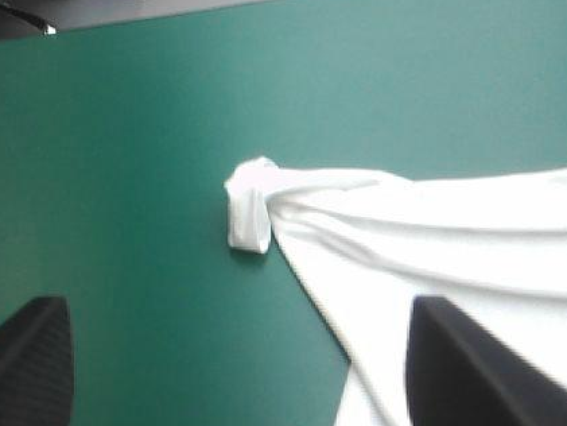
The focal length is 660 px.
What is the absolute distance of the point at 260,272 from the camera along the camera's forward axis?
49.7 cm

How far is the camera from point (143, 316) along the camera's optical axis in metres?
0.484

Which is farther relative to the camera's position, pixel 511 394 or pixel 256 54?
pixel 256 54

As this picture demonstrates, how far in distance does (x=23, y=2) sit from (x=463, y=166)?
180.3 cm

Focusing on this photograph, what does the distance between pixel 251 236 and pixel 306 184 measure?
0.062 meters

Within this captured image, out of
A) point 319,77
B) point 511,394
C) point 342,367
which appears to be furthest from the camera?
point 319,77

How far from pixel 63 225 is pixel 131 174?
0.069 metres

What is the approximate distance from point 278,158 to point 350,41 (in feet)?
0.499

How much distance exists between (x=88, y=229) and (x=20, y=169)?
9.7 cm

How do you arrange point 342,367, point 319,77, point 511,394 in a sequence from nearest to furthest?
1. point 511,394
2. point 342,367
3. point 319,77

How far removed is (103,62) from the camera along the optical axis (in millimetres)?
633

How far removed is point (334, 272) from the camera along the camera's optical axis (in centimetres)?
49.2

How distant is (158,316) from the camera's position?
483 mm

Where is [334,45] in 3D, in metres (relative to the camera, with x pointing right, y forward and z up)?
(0.048, 0.623, 0.158)

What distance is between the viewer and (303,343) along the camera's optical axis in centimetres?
46.7

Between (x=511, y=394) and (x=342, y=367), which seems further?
(x=342, y=367)

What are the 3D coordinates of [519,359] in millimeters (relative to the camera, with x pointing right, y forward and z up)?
(33, 98, -20)

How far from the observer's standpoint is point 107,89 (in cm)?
61.2

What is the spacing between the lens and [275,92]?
1.953 feet

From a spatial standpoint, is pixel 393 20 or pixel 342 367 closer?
pixel 342 367

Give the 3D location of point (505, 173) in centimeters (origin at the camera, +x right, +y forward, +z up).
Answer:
(17.2, 53.3, 3.2)

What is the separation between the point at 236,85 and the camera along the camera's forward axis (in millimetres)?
603

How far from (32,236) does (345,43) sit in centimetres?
32.9
